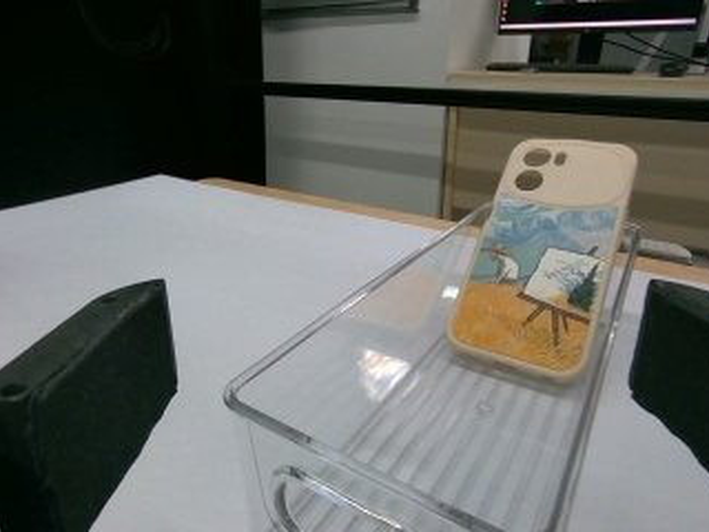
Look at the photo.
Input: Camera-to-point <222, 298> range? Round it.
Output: Estimated at 36 centimeters.
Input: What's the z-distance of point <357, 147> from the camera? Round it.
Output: Roughly 173 centimeters.
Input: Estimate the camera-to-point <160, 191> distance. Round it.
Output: The depth is 65 centimeters.
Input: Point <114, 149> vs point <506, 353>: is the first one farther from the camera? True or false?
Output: True.
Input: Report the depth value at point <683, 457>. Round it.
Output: Estimated at 21 centimeters.
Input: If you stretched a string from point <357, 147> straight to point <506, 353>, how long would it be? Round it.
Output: They're about 154 centimeters apart.
